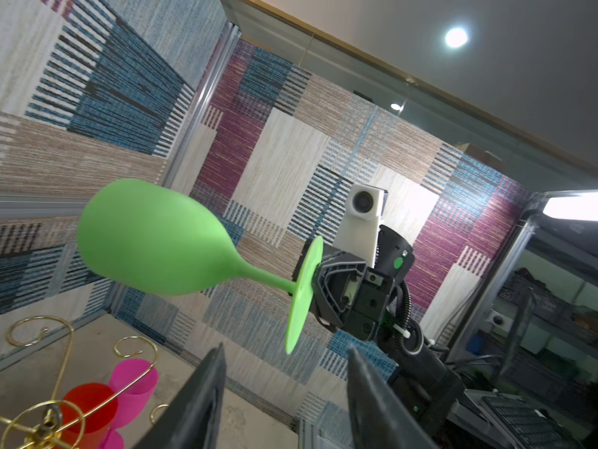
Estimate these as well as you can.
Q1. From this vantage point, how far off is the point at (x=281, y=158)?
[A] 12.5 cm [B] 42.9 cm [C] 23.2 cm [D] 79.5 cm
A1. D

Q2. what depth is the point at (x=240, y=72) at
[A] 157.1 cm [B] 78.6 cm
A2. B

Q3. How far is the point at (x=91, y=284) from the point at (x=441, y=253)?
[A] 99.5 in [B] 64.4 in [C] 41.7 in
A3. C

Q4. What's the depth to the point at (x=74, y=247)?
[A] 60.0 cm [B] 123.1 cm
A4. A

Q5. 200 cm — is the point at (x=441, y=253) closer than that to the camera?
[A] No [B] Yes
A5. B

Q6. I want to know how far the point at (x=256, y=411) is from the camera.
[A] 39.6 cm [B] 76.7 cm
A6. B

